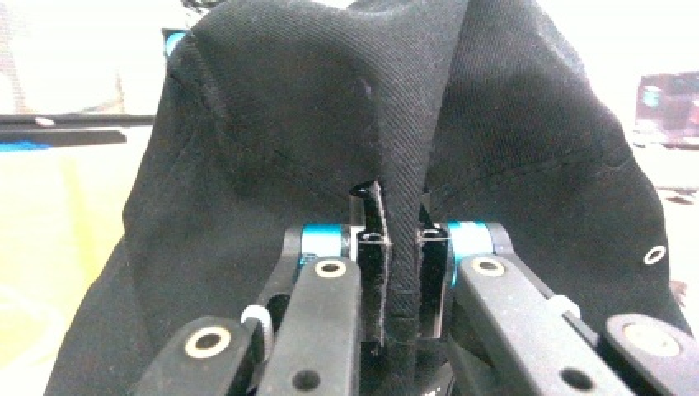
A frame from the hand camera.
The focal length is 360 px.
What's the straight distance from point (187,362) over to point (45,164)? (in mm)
1820 millimeters
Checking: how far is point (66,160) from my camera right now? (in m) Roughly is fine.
1.47 meters
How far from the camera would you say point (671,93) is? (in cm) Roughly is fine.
141 centimeters
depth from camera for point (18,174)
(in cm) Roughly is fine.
136 centimeters
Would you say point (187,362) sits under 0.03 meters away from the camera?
no
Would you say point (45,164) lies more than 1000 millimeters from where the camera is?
yes
